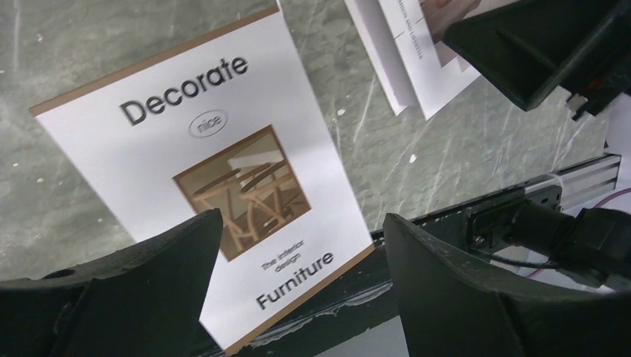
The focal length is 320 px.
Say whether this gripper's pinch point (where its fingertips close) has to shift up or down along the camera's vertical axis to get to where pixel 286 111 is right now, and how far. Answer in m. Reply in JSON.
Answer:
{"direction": "up", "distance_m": 0.067}

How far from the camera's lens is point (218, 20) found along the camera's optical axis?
236 mm

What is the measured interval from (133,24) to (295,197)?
0.535 ft

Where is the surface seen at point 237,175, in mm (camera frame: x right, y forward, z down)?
(-54, 225, -3)

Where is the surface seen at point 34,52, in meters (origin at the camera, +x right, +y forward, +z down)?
(-0.172, 0.195, -0.079)

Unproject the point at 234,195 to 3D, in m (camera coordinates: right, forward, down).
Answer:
(-0.057, 0.228, 0.011)

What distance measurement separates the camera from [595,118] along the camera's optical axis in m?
0.506

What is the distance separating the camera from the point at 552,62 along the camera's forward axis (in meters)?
0.163

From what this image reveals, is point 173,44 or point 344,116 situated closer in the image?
point 173,44

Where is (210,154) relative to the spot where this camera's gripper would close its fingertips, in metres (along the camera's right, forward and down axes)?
(-0.063, 0.065, -0.035)

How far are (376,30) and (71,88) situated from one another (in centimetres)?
23.7

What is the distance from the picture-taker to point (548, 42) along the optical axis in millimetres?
167

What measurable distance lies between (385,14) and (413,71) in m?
0.052

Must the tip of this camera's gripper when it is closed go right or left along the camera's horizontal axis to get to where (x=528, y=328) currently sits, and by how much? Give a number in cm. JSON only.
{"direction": "right", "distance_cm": 4.1}

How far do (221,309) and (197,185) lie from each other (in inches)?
3.95

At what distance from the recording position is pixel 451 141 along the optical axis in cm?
37.4

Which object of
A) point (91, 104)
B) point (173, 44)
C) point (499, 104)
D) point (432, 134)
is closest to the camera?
point (91, 104)

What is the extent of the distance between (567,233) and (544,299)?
1.431 ft

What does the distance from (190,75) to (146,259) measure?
0.472 feet

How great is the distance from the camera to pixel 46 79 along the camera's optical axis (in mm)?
201

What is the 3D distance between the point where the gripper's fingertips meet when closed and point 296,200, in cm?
10.2

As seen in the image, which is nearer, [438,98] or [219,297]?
[219,297]

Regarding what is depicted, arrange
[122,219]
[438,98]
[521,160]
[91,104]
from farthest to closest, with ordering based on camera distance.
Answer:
[521,160]
[438,98]
[122,219]
[91,104]

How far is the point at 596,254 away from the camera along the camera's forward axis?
0.344 m

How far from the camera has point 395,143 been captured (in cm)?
33.7

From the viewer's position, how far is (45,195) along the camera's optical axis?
215 millimetres

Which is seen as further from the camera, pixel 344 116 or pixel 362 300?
pixel 362 300
